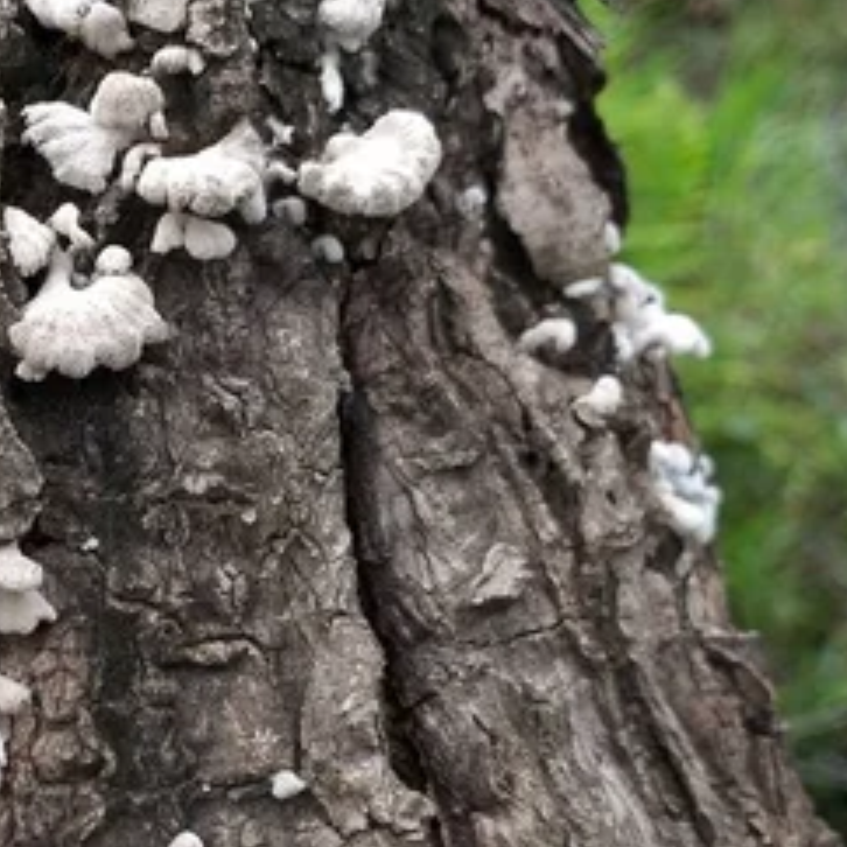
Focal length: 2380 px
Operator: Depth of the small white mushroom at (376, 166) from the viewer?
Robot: Roughly 37.3cm
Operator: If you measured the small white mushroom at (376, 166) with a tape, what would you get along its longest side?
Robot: Roughly 2.2cm
